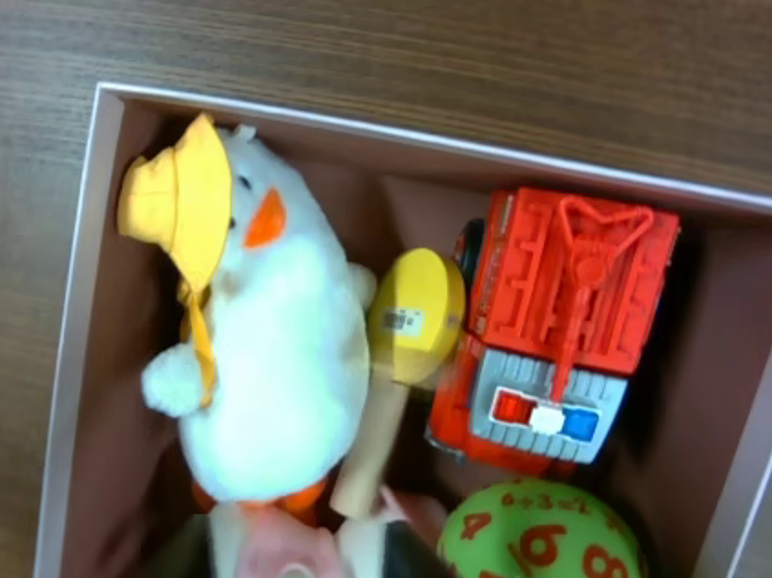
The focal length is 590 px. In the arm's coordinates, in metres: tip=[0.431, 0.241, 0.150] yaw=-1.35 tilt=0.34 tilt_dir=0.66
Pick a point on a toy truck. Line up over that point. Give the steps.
Toy truck: pixel (577, 248)
Going straight down, the gripper lands at: (357, 397)
Gap right in the picture ~ 0.060 m
Gap up in the picture ~ 0.048 m
Picture right, in the arm's axes = (cos(yaw), sin(yaw)) = (cos(-1.35), sin(-1.35)) = (0.219, -0.976)
Picture up, in the arm's axes = (-sin(yaw), cos(yaw)) = (0.976, 0.219)
Move = gap right * picture right + gap up * picture up = 0.060 * (0.219, -0.976) + 0.048 * (0.976, 0.219) = (0.060, -0.048) m
New position = tip + move = (0.431, 0.241) + (0.060, -0.048) = (0.491, 0.193) m
Length of the move = sqrt(0.060**2 + (-0.048)**2) = 0.077 m
Already lined up (within 0.02 m)? 0.077 >= 0.02, so no
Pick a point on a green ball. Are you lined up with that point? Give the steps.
Green ball: pixel (537, 546)
Going straight down, the gripper lands at: (357, 397)
Gap right in the picture ~ 0.054 m
Gap up in the picture ~ -0.036 m
Picture right, in the arm's axes = (cos(yaw), sin(yaw)) = (cos(-1.35), sin(-1.35)) = (0.219, -0.976)
Picture up, in the arm's axes = (-sin(yaw), cos(yaw)) = (0.976, 0.219)
Move = gap right * picture right + gap up * picture up = 0.054 * (0.219, -0.976) + (-0.036) * (0.976, 0.219) = (-0.023, -0.061) m
New position = tip + move = (0.431, 0.241) + (-0.023, -0.061) = (0.408, 0.180) m
Length of the move = sqrt((-0.023)**2 + (-0.061)**2) = 0.065 m
Lined up (within 0.02 m)? 0.065 >= 0.02, so no
